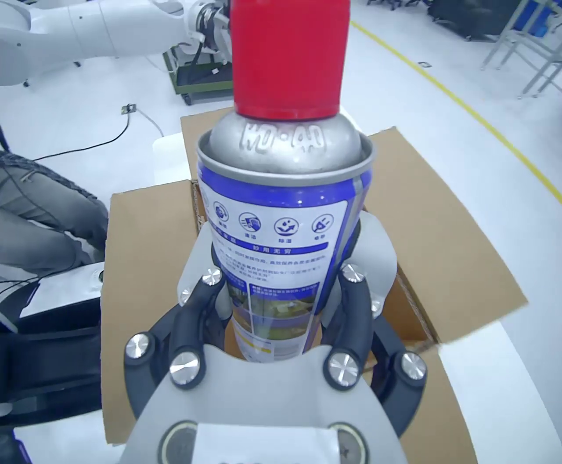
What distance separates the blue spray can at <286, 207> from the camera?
Looking through the camera, the blue spray can at <286, 207> is about 5.9 cm away.

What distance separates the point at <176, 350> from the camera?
Looking through the camera, the point at <176, 350> is about 6.2 cm away.

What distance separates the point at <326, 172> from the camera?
Looking through the camera, the point at <326, 172> is about 5.9 cm away.

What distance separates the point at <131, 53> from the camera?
Looking through the camera, the point at <131, 53> is about 34.4 cm away.

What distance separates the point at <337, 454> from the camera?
Looking through the camera, the point at <337, 454> is about 4.1 cm away.

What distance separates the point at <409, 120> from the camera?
Looking through the camera, the point at <409, 120> is about 171.9 cm away.

